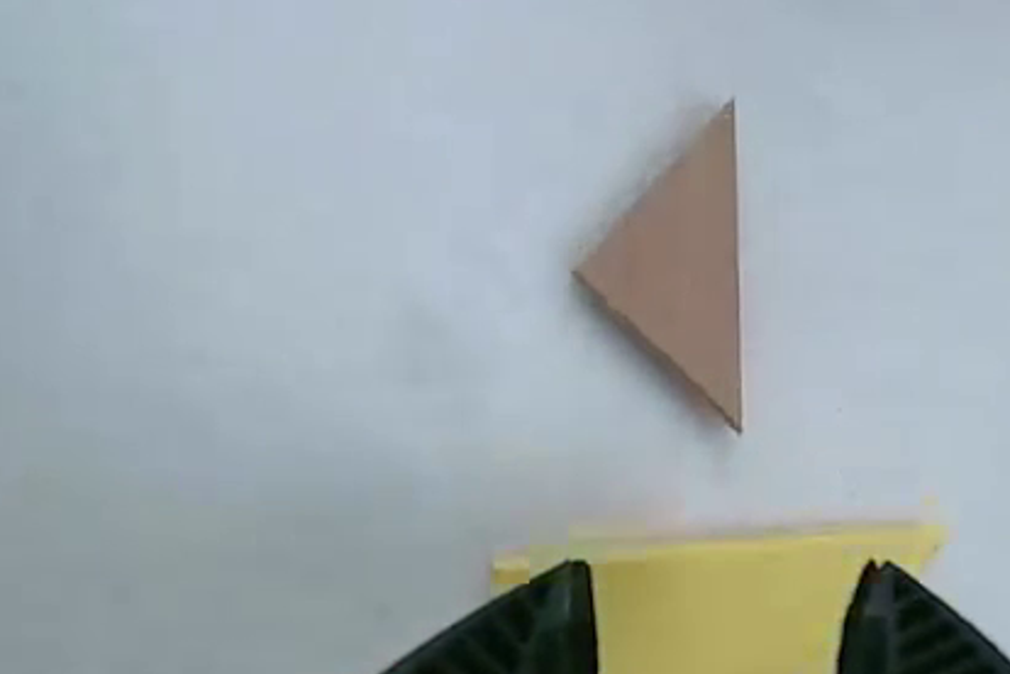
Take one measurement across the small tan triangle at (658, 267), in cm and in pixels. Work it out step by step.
Real size ~ 2.4 cm
Endpoints: (574, 270), (737, 266)
Size in pixels = sqrt((737 - 574)**2 + (270 - 266)**2) = 163 px
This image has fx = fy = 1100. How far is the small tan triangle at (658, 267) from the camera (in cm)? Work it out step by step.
Distance from the camera = focal length * real size / size in pixels = 1100 * 2.4 / 163 = 16.2 cm
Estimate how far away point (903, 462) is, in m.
0.17
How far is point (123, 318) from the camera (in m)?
0.17
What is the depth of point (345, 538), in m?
0.17
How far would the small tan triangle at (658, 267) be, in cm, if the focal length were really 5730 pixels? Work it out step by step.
Distance from the camera = focal length * real size / size in pixels = 5730 * 2.4 / 163 = 84.4 cm
